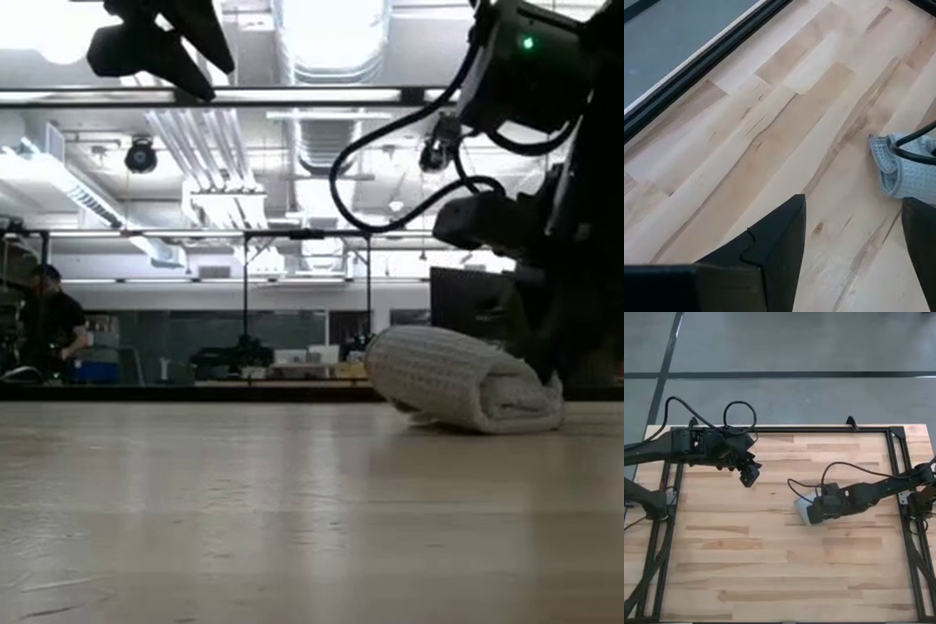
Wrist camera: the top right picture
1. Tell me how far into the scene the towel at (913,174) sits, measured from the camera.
Estimated at 340 mm.
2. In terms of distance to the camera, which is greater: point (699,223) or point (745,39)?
Point (745,39), it's more distant.
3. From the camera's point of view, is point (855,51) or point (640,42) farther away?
Point (640,42), by depth.
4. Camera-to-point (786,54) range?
It's about 477 mm away.
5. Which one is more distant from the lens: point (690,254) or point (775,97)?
Point (775,97) is the farther one.
